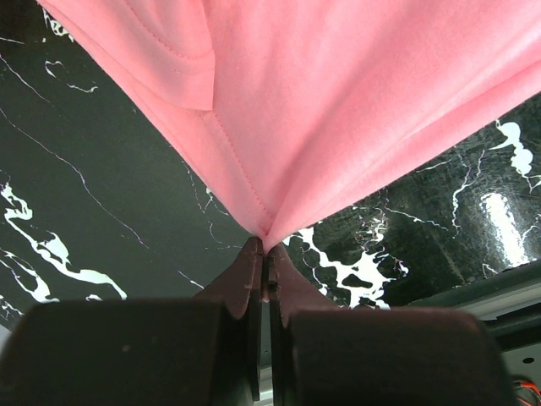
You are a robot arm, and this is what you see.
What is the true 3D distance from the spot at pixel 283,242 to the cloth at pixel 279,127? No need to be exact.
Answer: approximately 7 cm
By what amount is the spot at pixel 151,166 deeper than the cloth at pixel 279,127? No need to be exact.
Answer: approximately 3 cm
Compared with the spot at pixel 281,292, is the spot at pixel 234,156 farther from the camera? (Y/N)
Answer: Y
